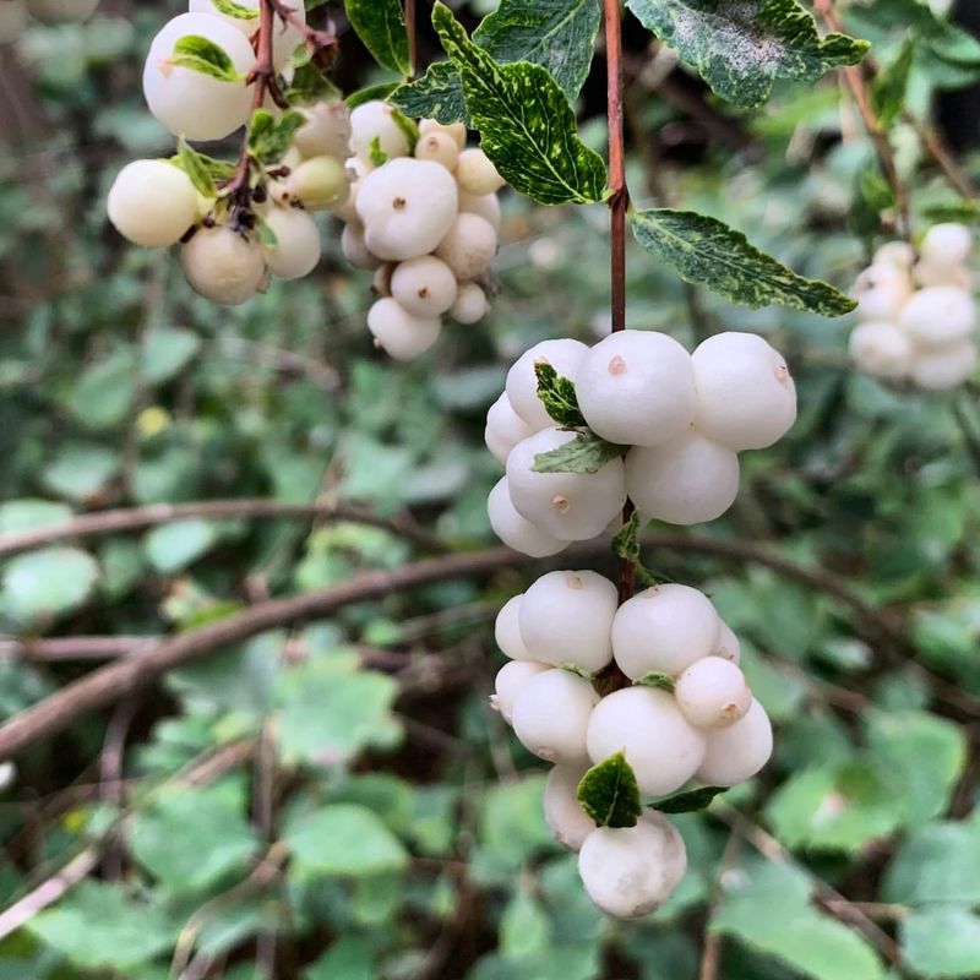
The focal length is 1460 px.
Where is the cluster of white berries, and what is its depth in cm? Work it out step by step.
Position in the image: (627, 716)
Edge pixels: (595, 573), (664, 899)
Size in pixels = √((664 - 595)² + (899 - 573)²) = 333 px
Real size ≈ 3.2 cm
Distance = focal length · real size / size in pixels = 1460 · 3.2 / 333 = 14.0 cm
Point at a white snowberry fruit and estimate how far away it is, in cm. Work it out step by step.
Position in the image: (196, 88)
Edge pixels: (190, 14), (205, 139)
Size in pixels = √((205 - 190)² + (139 - 14)²) = 126 px
Real size ≈ 1.4 cm
Distance = focal length · real size / size in pixels = 1460 · 1.4 / 126 = 16.2 cm
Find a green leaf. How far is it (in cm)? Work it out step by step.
Position in the image: (731, 262)
Edge pixels: (631, 221), (849, 311)
Size in pixels = √((849 - 631)² + (311 - 221)²) = 236 px
Real size ≈ 2.3 cm
Distance = focal length · real size / size in pixels = 1460 · 2.3 / 236 = 14.2 cm
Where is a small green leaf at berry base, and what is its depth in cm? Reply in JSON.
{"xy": [611, 793], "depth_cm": 13.4}
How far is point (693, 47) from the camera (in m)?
0.148
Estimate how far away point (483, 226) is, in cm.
17.6
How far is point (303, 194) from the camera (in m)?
0.170
